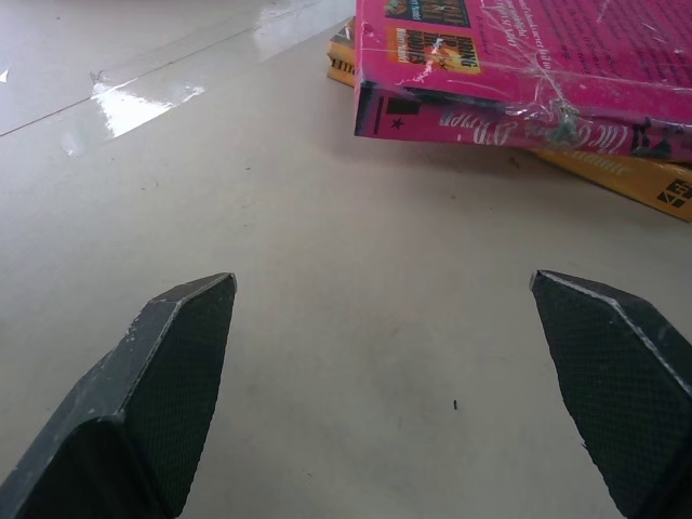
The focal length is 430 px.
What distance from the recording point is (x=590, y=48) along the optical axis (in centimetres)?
20.3

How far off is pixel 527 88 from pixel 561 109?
1.7 cm

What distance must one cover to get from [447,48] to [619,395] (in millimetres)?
164

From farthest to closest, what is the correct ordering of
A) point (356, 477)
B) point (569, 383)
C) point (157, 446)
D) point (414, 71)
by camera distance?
point (414, 71), point (356, 477), point (569, 383), point (157, 446)

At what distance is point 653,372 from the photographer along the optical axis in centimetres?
6.3

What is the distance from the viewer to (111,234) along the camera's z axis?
0.508ft

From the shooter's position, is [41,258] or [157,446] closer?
[157,446]

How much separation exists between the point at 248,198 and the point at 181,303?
0.110 meters

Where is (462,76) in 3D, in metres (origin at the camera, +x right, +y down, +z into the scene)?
(0.048, -0.077, 0.175)

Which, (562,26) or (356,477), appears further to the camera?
(562,26)

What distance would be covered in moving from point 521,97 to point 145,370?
6.80 inches

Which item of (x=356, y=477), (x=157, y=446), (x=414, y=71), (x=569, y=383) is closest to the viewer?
(x=157, y=446)

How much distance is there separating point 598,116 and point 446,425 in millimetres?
141

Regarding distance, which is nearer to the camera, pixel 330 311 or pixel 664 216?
pixel 330 311

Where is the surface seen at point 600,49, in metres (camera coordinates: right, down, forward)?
(0.123, -0.103, 0.204)

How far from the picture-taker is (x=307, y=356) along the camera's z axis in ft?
0.458

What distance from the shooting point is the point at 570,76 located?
187 millimetres

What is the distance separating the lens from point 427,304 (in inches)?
6.17

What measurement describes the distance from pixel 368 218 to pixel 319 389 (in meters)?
0.077

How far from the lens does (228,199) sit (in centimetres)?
17.5

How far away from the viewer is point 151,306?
75 mm

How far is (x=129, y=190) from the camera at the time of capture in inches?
6.65

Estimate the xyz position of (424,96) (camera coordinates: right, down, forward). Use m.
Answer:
(0.031, -0.065, 0.167)
